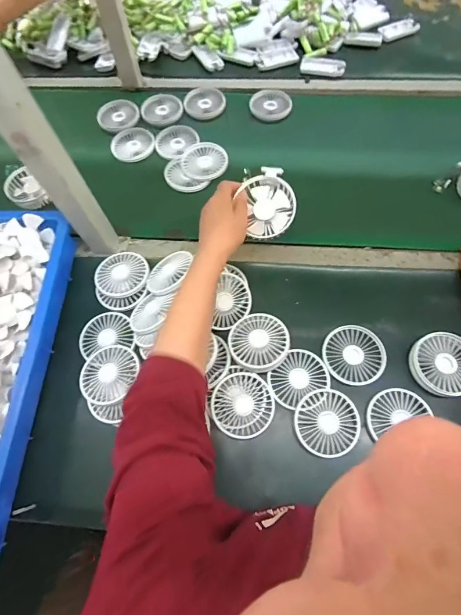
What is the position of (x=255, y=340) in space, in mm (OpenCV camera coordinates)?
(36, 48, 502)

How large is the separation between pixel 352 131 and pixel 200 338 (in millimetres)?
647

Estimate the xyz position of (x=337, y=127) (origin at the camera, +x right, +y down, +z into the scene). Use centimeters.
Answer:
(23.9, -40.3, 76.8)

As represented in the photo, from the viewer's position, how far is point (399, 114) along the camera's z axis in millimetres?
760

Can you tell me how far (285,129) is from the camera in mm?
752

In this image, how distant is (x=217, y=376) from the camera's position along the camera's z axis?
1.645 feet

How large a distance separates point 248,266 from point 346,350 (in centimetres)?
20.3

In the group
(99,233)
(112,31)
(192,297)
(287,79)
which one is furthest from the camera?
(287,79)

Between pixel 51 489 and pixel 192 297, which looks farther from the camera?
pixel 51 489

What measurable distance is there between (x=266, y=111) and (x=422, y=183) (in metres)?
0.35

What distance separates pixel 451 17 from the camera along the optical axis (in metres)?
0.85

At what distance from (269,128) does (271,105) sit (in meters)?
0.05

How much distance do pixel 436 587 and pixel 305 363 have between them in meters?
0.34

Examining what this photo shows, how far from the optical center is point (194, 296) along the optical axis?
41.3 centimetres

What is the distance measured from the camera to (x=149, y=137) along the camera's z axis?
0.71 meters

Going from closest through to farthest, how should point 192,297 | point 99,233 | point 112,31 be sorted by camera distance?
point 192,297 → point 99,233 → point 112,31

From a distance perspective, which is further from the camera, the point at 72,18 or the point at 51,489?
the point at 72,18

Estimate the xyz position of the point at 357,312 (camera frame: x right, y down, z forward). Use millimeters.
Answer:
(196, 8, 530)

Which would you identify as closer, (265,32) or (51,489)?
(51,489)

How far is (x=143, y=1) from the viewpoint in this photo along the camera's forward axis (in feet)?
2.65

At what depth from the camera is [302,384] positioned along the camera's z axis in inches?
19.44

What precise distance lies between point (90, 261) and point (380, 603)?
0.57m

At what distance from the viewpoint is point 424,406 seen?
1.564 feet
